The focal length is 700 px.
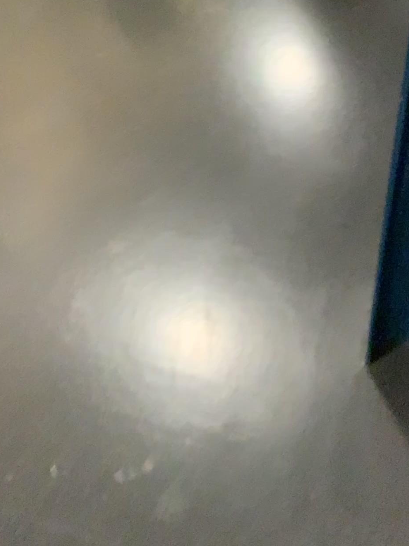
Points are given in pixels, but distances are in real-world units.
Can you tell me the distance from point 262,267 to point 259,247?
0.06 m

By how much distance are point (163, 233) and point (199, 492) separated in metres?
0.64

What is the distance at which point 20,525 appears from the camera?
1.31m

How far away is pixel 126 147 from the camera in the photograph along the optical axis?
1.93 metres

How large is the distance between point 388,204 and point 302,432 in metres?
0.49

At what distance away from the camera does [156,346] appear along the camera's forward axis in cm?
152

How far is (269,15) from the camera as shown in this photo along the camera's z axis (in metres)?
2.28

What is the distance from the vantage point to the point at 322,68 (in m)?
2.08

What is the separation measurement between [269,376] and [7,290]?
65cm

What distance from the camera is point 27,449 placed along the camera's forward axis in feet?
4.59

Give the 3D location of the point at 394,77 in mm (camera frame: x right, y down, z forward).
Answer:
(558, -569, 2026)

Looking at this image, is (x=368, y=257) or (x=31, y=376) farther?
(x=368, y=257)

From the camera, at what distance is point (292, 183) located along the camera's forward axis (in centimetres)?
178

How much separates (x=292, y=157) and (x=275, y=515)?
93 centimetres

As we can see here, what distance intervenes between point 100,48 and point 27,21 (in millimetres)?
350

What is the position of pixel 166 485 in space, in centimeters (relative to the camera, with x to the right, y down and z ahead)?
(-7, 39, 134)

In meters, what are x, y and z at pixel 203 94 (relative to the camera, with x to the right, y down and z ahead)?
(0.00, -0.53, 2.05)

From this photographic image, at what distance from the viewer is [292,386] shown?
143cm

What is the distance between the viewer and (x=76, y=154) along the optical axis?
1929 mm
